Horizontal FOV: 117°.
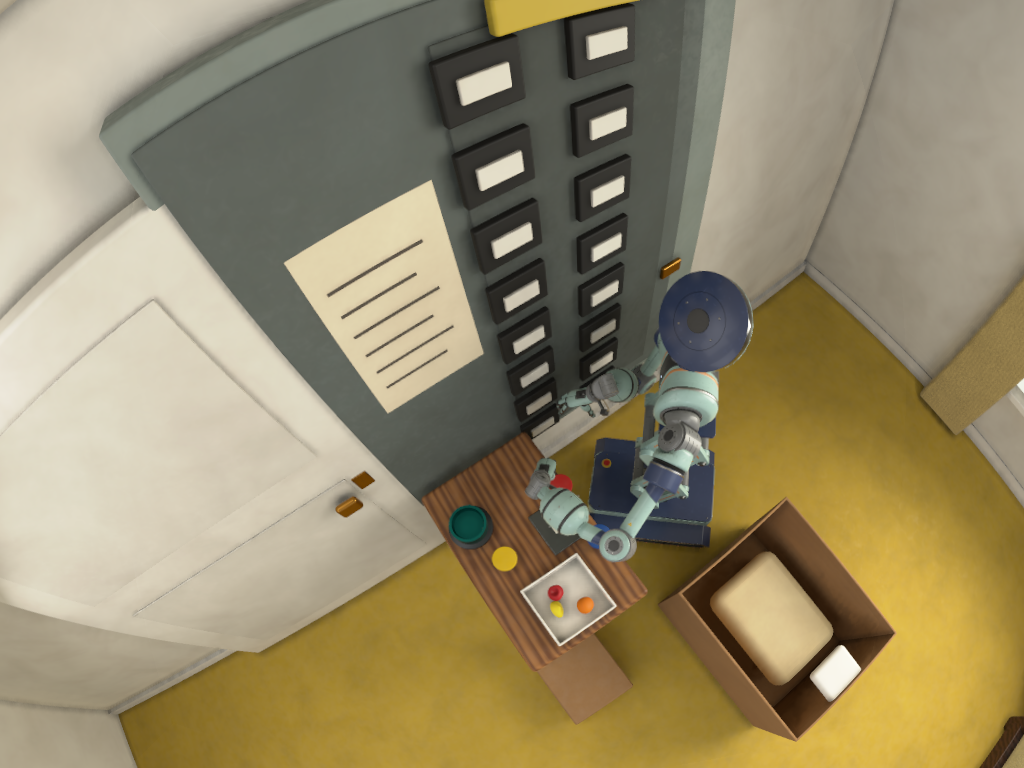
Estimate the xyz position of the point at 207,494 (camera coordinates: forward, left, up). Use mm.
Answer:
(1214, 860, -312)

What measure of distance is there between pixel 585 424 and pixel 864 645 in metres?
1.879

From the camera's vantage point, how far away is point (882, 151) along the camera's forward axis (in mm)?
2080

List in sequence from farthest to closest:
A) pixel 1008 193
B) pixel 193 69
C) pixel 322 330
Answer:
pixel 1008 193 → pixel 322 330 → pixel 193 69

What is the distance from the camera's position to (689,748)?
6.154 ft

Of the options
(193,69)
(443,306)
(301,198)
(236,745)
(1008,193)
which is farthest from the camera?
(236,745)

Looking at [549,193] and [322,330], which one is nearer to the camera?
[322,330]

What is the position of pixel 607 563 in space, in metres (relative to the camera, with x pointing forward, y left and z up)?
(1.692, -0.341, -0.641)

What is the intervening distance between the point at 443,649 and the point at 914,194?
356.6 centimetres

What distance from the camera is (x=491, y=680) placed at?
2.184 m

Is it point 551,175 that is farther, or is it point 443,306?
point 443,306

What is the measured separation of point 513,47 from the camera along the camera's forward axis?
0.783m

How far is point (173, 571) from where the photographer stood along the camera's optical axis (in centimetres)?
136.2

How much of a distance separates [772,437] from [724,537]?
0.674 metres

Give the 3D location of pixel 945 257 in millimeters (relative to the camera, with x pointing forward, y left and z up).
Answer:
(2049, -2481, 724)

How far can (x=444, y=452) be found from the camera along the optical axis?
5.982 feet

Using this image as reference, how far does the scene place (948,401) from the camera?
234.0 cm

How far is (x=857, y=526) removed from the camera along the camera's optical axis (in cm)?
228.1

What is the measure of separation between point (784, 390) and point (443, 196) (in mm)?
2562

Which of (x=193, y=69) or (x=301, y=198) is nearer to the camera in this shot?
(x=193, y=69)

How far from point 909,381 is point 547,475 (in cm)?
280.1

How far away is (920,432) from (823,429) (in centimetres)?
77.4

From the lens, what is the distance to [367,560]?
2165mm
